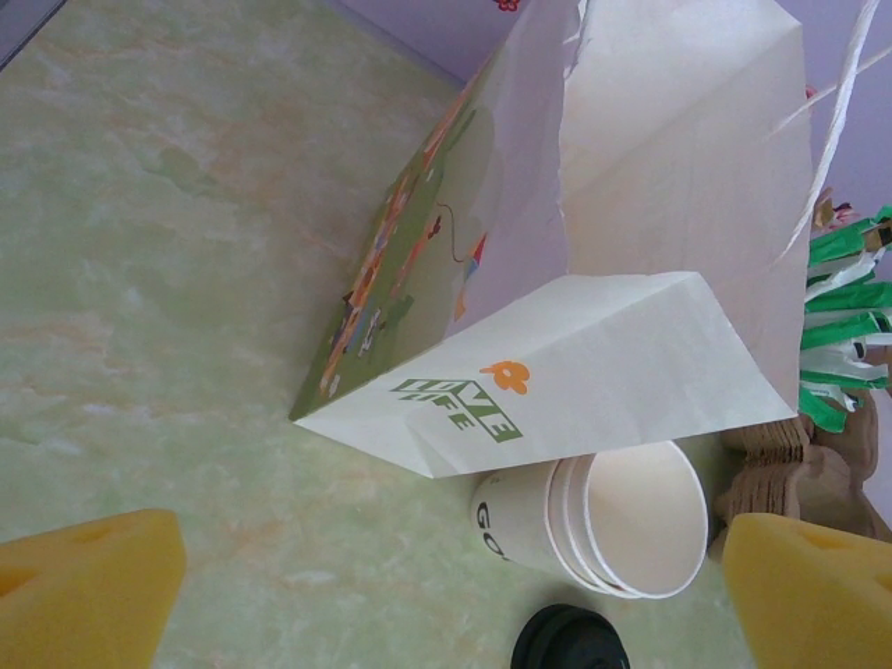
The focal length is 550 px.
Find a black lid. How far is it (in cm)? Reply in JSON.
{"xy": [565, 637], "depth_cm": 36.6}
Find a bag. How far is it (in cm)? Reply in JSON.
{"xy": [580, 282], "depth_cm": 14.5}
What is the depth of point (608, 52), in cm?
28.9
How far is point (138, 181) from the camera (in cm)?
35.9
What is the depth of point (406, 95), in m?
0.487
